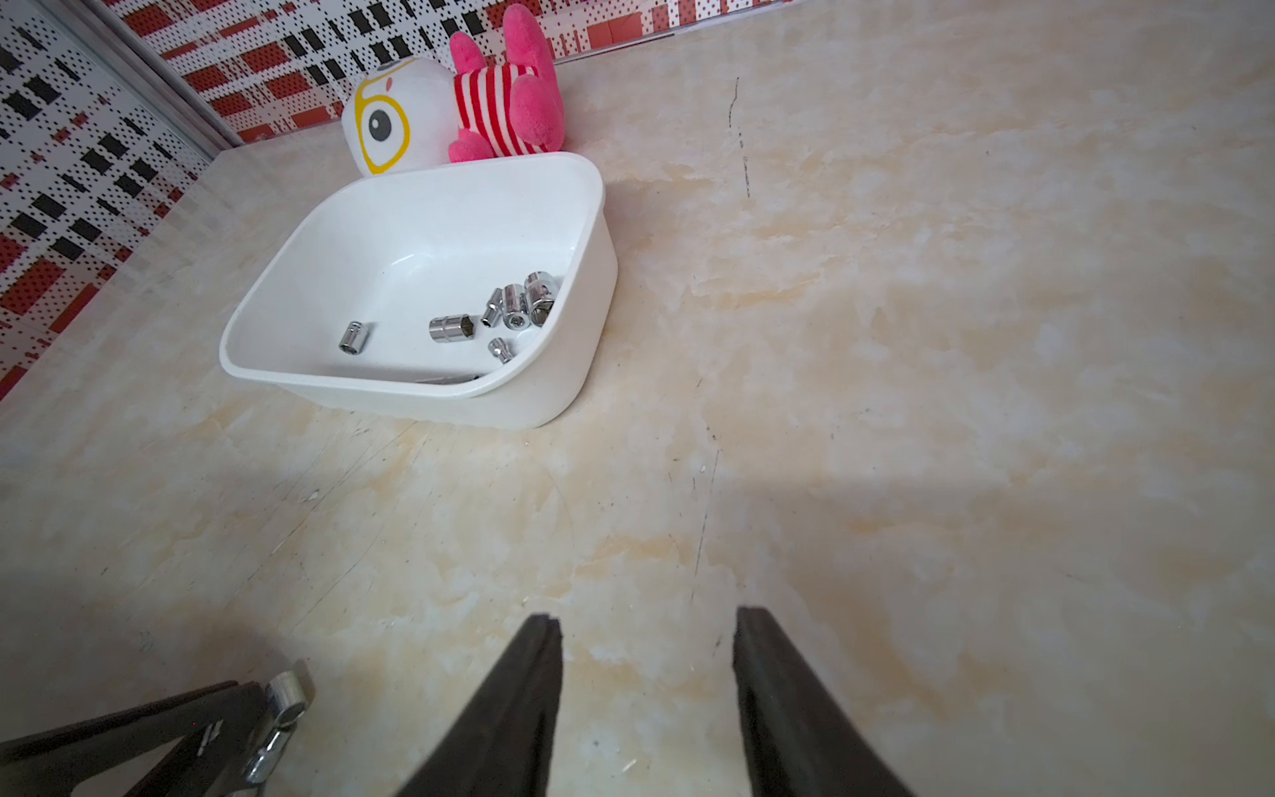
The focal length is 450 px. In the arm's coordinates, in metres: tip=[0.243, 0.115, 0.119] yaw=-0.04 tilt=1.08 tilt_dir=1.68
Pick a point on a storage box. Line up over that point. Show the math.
Storage box: at (526, 406)
Spot straight below the gripper: (715, 683)
Gap right in the image ~ -0.085 m
Gap up in the image ~ 0.116 m
Image right, in the arm's axes = (cos(yaw), sin(yaw)) = (cos(-0.04), sin(-0.04)) = (0.999, -0.040)
Image up, in the arm's axes = (-sin(yaw), cos(yaw)) = (0.040, 0.999)
Move = gap right * image right + gap up * image up = -0.085 * (0.999, -0.040) + 0.116 * (0.040, 0.999) = (-0.080, 0.119) m
Target = tip + move = (0.243, 0.115) + (-0.080, 0.119) = (0.163, 0.234) m
Distance to move = sqrt((-0.080)**2 + 0.119**2) = 0.143 m
Lined up before moving (within 0.02 m)? 0.143 >= 0.02, so no
